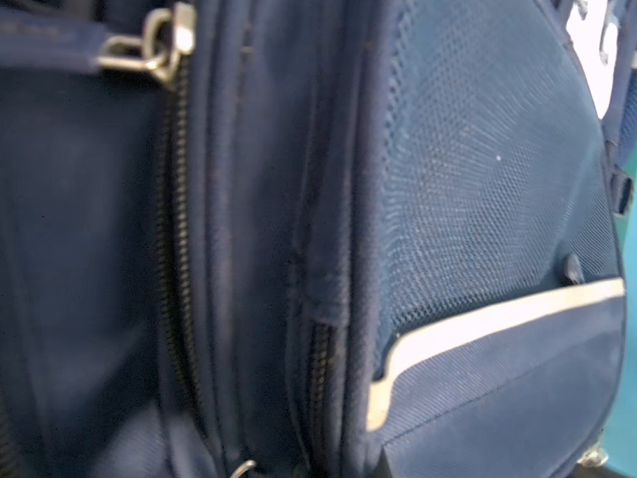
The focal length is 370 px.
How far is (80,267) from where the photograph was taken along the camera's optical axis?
3.51 inches

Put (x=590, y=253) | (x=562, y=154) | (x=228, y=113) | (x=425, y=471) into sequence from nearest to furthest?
(x=228, y=113), (x=425, y=471), (x=562, y=154), (x=590, y=253)

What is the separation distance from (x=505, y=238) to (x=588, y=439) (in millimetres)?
118

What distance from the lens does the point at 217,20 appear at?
66mm

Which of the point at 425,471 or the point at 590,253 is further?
the point at 590,253

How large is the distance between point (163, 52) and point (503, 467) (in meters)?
0.15

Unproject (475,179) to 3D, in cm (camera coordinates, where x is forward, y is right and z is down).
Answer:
(9.8, 4.3, -1.5)

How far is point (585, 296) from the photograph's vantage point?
0.564 ft

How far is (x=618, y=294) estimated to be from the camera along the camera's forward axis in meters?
0.20

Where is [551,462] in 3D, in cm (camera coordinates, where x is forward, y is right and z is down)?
(14.7, 9.5, 8.5)

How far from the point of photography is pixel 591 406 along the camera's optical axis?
17.4cm

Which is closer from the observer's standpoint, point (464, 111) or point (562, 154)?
point (464, 111)

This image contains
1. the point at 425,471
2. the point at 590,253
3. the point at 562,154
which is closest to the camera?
the point at 425,471

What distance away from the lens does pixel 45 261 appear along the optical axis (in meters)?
0.09

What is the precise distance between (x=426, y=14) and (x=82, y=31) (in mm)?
62

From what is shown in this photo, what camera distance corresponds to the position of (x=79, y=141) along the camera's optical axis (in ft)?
0.25

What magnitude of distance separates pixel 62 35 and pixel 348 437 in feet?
0.30

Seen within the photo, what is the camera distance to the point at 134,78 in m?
0.07

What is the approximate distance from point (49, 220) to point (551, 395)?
182mm

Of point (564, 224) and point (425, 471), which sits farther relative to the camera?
point (564, 224)

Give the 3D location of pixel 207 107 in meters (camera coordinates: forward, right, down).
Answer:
(0.069, -0.020, -0.022)

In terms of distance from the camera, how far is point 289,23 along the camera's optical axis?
0.225 ft
